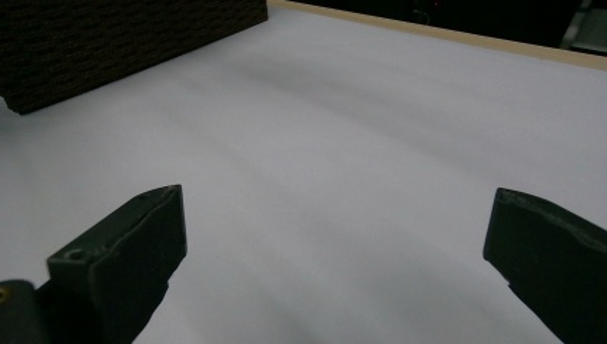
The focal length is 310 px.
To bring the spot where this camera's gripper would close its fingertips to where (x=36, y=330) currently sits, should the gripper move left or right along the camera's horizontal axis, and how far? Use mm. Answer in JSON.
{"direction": "left", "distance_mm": 49}

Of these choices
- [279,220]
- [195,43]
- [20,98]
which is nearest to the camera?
[279,220]

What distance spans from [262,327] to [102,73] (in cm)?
37.7

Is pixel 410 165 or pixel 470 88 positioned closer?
pixel 410 165

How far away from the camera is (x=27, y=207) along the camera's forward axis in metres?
0.25

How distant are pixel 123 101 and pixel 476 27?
63.11 inches

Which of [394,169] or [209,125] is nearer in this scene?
[394,169]

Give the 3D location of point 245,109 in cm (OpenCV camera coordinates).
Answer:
(-6.0, -6.5, 32.7)

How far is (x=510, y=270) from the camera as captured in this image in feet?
0.26

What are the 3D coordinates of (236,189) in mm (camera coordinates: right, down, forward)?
(-51, 14, 243)

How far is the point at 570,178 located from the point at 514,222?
0.20m

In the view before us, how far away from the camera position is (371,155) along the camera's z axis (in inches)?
10.18

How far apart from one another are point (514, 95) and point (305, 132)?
0.691ft

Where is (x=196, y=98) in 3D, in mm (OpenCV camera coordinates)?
(-121, -84, 355)

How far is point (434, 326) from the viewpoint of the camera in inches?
6.25

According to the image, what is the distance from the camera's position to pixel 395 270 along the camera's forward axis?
0.600ft

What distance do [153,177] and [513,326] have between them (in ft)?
0.87

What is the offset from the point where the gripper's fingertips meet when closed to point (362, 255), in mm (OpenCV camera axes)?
(28, 45, 79)

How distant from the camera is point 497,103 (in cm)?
29.7

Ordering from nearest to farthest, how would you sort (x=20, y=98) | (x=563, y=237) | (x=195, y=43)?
1. (x=563, y=237)
2. (x=20, y=98)
3. (x=195, y=43)

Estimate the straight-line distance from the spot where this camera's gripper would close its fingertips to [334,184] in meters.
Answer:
0.13

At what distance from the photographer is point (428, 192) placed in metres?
0.22

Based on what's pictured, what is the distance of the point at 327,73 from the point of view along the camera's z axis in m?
0.37

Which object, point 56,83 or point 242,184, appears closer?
point 242,184

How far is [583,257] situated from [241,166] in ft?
0.75

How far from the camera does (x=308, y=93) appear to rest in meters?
0.34

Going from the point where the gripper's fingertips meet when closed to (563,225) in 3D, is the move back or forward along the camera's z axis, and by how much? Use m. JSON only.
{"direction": "back", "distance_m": 0.047}
